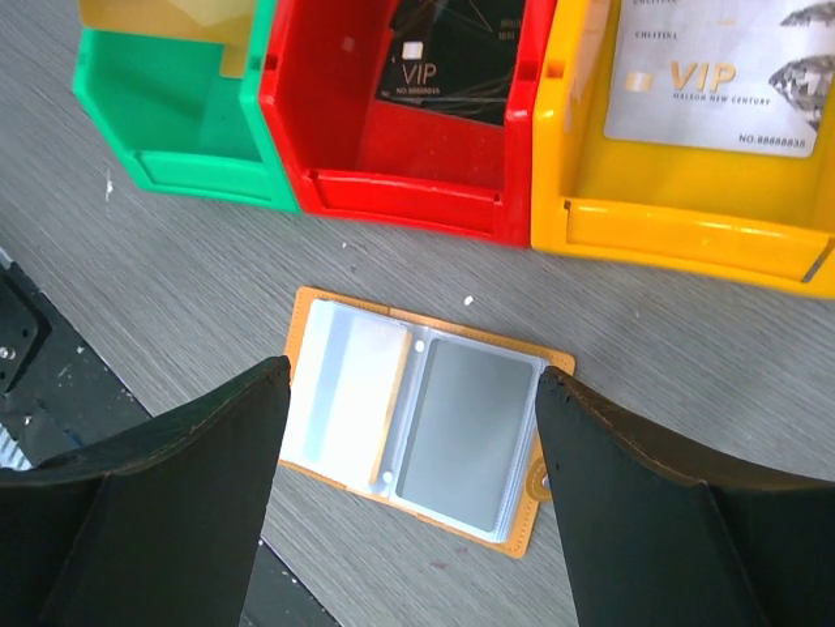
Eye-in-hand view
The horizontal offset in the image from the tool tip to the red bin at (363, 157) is 2.9 centimetres to the left.
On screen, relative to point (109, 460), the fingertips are higher.
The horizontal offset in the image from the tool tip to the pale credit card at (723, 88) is 13.6 centimetres to the right.
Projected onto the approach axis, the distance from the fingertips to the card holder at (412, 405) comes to 5.2 centimetres.
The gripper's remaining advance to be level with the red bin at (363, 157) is 16.7 centimetres.
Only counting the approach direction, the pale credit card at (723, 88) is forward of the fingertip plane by 13.7 centimetres.
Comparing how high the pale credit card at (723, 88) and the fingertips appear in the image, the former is higher.
